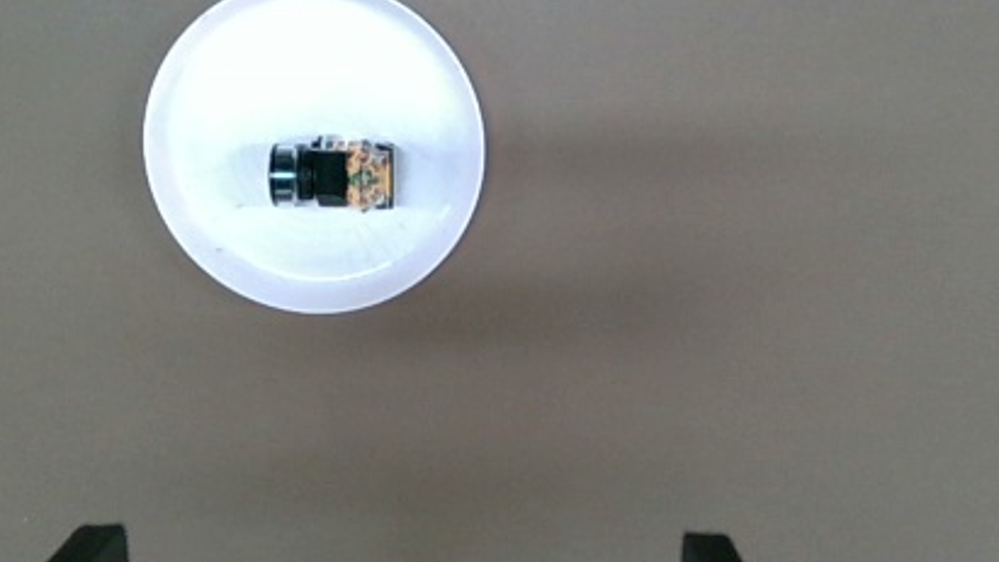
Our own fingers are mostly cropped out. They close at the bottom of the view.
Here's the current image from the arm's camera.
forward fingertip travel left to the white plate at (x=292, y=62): 36.2 cm
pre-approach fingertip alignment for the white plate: Left by 8.5 cm / up by 10.1 cm
